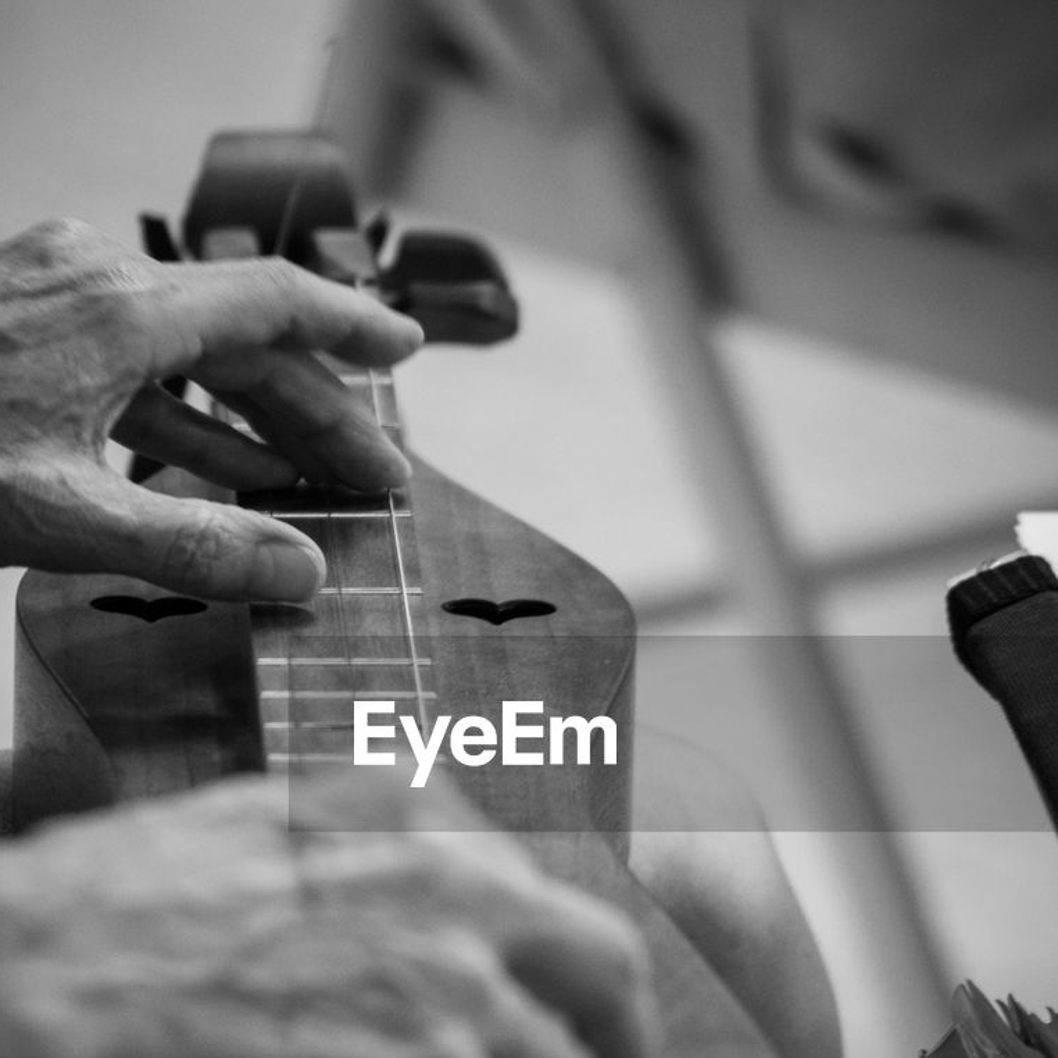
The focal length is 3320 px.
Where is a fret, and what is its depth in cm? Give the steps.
Position in the image: (338, 661)
Endpoints: (257, 658), (431, 661)
Span in the image = √((431 − 257)² + (661 − 658)²) = 174 px
True span ≈ 3.8 cm
Depth = focal length × true span / span in the image = 3320 × 3.8 / 174 = 72.5 cm
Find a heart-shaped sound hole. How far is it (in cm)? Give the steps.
Position in the image: (150, 607)
Endpoints: (93, 606), (204, 607)
Span in the image = √((204 − 93)² + (607 − 606)²) = 111 px
True span ≈ 2.6 cm
Depth = focal length × true span / span in the image = 3320 × 2.6 / 111 = 77.8 cm
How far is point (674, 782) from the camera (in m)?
0.824
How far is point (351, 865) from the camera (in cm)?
57.4
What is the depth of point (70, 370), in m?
0.769
